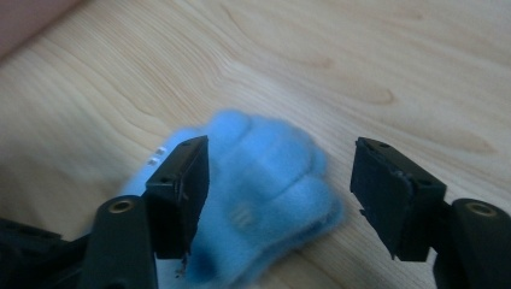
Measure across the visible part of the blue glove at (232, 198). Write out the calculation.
Real size ≈ 7.4 cm
Edge pixels: (204, 127), (262, 270)
Size in pixels = √((262 − 204)² + (270 − 127)²) = 154 px
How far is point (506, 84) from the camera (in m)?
0.138
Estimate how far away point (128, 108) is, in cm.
16.9
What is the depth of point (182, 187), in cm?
6.9
